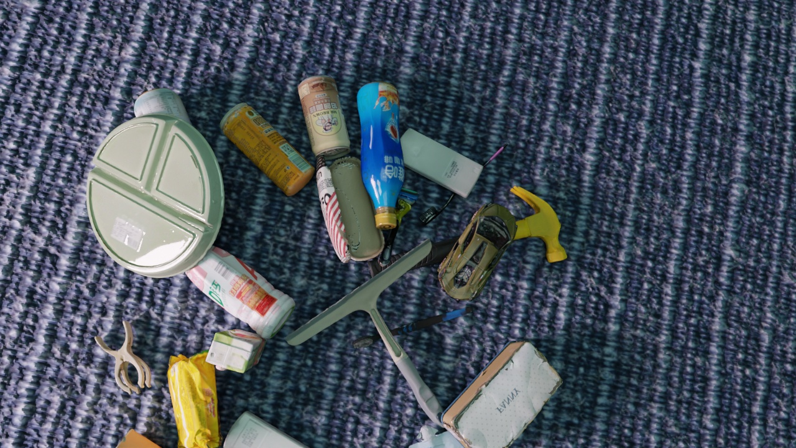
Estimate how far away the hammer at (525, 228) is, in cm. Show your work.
Opposite edges: (368, 263), (565, 249)
Actual size parallel to the image plane: about 29.8 cm
Apparent size = sqrt((565 - 368)^2 + (263 - 249)^2) = 197 px
Focal length: about 570 px
Depth = focal length * actual size / apparent size = 570 * 29.8 / 197 = 86.2 cm
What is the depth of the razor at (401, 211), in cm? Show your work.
Opposite edges: (412, 190), (379, 264)
Actual size parallel to the image plane: about 12.0 cm
Apparent size = sqrt((412 - 379)^2 + (264 - 190)^2) = 81 px
Depth = focal length * actual size / apparent size = 570 * 12.0 / 81 = 84.4 cm
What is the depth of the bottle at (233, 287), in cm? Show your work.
Opposite edges: (201, 260), (284, 323)
Actual size parallel to the image plane: about 14.9 cm
Apparent size = sqrt((284 - 201)^2 + (323 - 260)^2) = 104 px
Depth = focal length * actual size / apparent size = 570 * 14.9 / 104 = 81.7 cm
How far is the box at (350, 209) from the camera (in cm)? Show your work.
Opposite edges: (323, 157), (356, 261)
Actual size parallel to the image plane: about 15.9 cm
Apparent size = sqrt((356 - 323)^2 + (261 - 157)^2) = 109 px
Depth = focal length * actual size / apparent size = 570 * 15.9 / 109 = 83.1 cm
